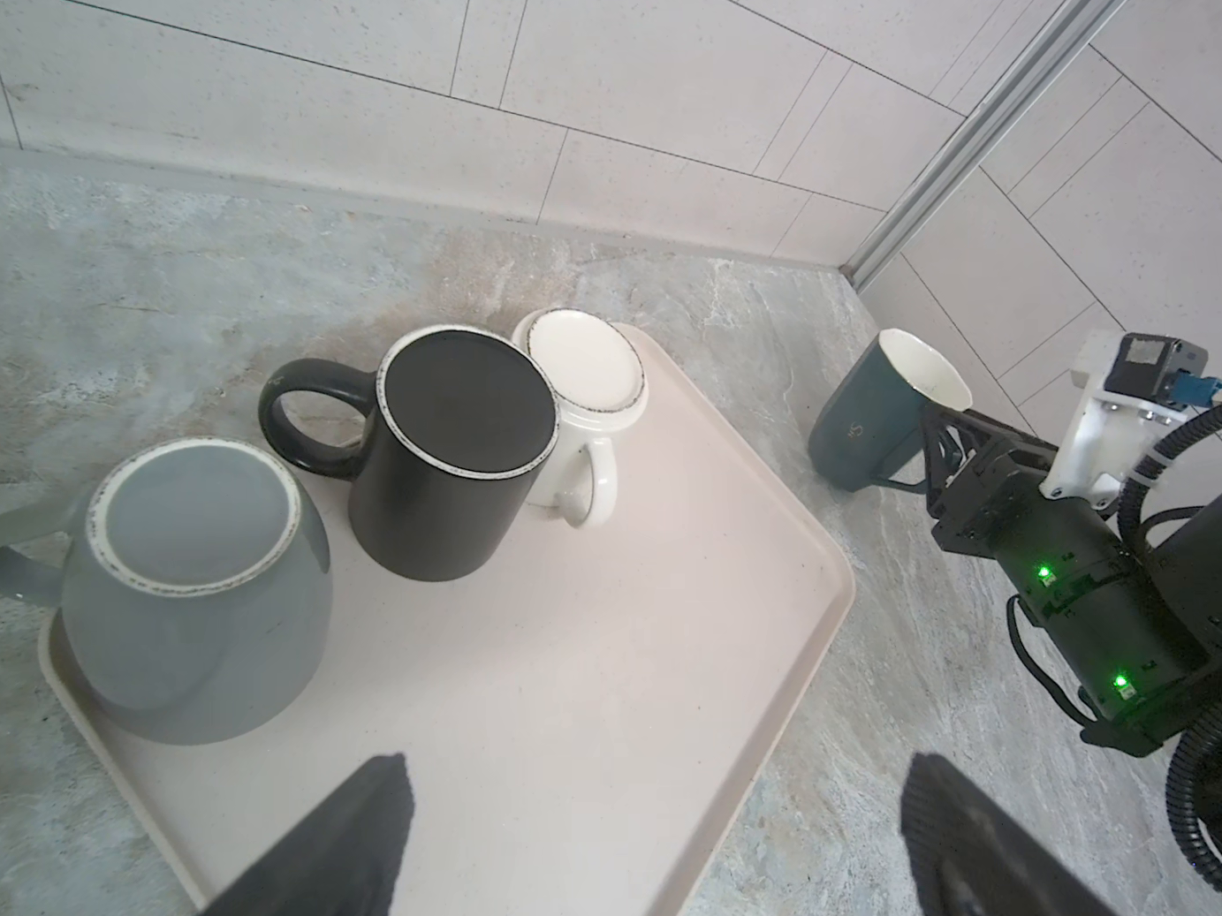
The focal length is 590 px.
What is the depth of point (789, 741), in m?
0.359
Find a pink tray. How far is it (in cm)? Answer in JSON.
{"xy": [581, 688], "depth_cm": 31.4}
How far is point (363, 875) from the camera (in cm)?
7.6
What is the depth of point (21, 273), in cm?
29.7
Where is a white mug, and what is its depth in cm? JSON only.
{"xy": [581, 353], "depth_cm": 32.9}
